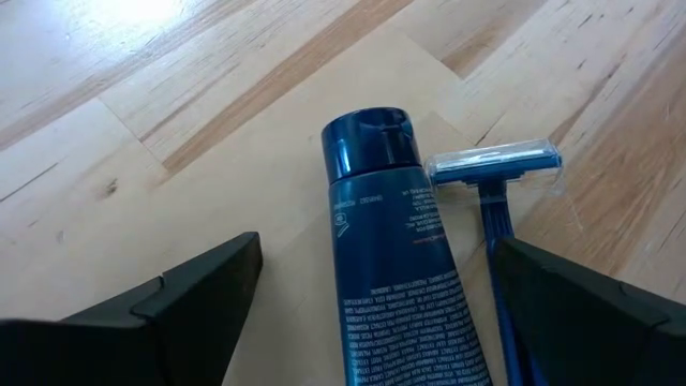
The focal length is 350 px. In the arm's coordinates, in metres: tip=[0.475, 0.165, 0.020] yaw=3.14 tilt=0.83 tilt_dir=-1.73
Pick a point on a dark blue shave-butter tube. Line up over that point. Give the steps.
Dark blue shave-butter tube: at (408, 332)
Going straight down, the gripper lands at: (377, 256)
Error right in the picture ≈ 0.002 m
Error up in the picture ≈ -0.024 m
Picture right, in the arm's axes = (cos(yaw), sin(yaw)) = (cos(3.14), sin(3.14)) = (-1.000, 0.002)
Picture up, in the arm's axes = (-sin(yaw), cos(yaw)) = (-0.002, -1.000)
Move = error right × picture right + error up × picture up = 0.002 × (-1.000, 0.002) + (-0.024) × (-0.002, -1.000) = (-0.002, 0.024) m
Target = tip + move = (0.475, 0.165) + (-0.002, 0.024) = (0.473, 0.189) m
Length of the move = √((-0.002)² + 0.024²) = 0.024 m
Already lined up (within 0.02 m)? 0.024 ≥ 0.02, so no
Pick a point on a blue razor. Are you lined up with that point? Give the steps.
Blue razor: at (482, 167)
Going straight down, the gripper lands at: (377, 256)
Error right in the picture ≈ 0.030 m
Error up in the picture ≈ 0.024 m
Picture right, in the arm's axes = (cos(yaw), sin(yaw)) = (cos(3.14), sin(3.14)) = (-1.000, 0.002)
Picture up, in the arm's axes = (-sin(yaw), cos(yaw)) = (-0.002, -1.000)
Move = error right × picture right + error up × picture up = 0.030 × (-1.000, 0.002) + 0.024 × (-0.002, -1.000) = (-0.030, -0.024) m
Target = tip + move = (0.475, 0.165) + (-0.030, -0.024) = (0.445, 0.141) m
Length of the move = √((-0.030)² + (-0.024)²) = 0.038 m
Lined up (within 0.02 m)? 0.038 ≥ 0.02, so no
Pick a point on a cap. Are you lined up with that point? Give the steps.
Cap: at (368, 137)
Going straight down, the gripper lands at: (377, 256)
Error right in the picture ≈ -0.010 m
Error up in the picture ≈ 0.022 m
Picture right, in the arm's axes = (cos(yaw), sin(yaw)) = (cos(3.14), sin(3.14)) = (-1.000, 0.002)
Picture up, in the arm's axes = (-sin(yaw), cos(yaw)) = (-0.002, -1.000)
Move = error right × picture right + error up × picture up = -0.010 × (-1.000, 0.002) + 0.022 × (-0.002, -1.000) = (0.010, -0.022) m
Target = tip + move = (0.475, 0.165) + (0.010, -0.022) = (0.485, 0.143) m
Length of the move = √(0.010² + (-0.022)²) = 0.024 m
Lined up (within 0.02 m)? 0.024 ≥ 0.02, so no
